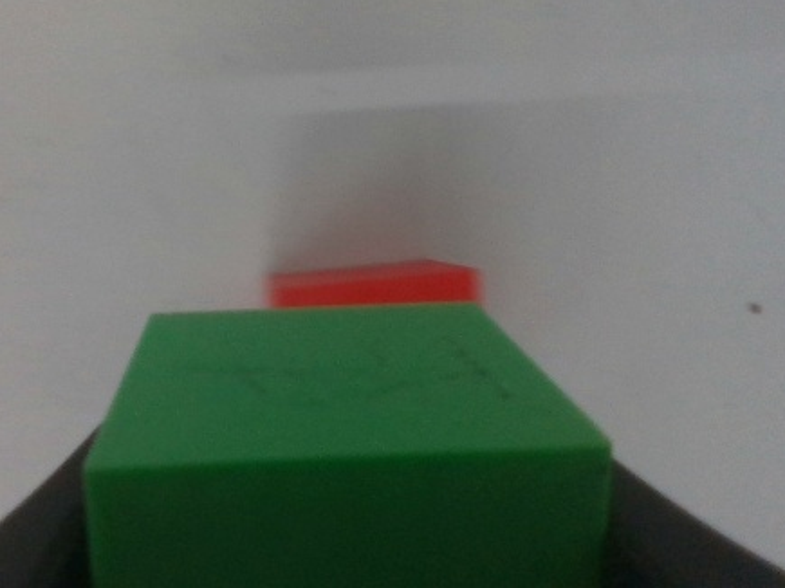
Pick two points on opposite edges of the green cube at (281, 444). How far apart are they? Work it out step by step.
Actual span: about 5.7 cm
Opposite edges: (96, 444), (609, 444)
Span in pixels = 609 - 96 = 513 px
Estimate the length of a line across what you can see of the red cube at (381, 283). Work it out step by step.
Actual span: about 6.3 cm
Opposite edges: (267, 288), (478, 279)
Span in pixels = sqrt((478 - 267)^2 + (288 - 279)^2) = 211 px
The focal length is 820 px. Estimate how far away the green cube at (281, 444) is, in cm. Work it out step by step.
Depth = focal length * actual span / span in pixels = 820 * 5.7 / 513 = 9.1 cm
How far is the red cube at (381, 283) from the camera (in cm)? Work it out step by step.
Depth = focal length * actual span / span in pixels = 820 * 6.3 / 211 = 24.5 cm
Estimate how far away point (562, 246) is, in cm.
25.2
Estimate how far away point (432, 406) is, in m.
0.095
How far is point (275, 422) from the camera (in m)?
0.089
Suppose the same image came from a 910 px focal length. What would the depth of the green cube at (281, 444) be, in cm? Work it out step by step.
Depth = focal length * actual span / span in pixels = 910 * 5.7 / 513 = 10.1 cm
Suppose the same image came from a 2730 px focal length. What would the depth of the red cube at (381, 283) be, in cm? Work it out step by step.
Depth = focal length * actual span / span in pixels = 2730 * 6.3 / 211 = 81.5 cm
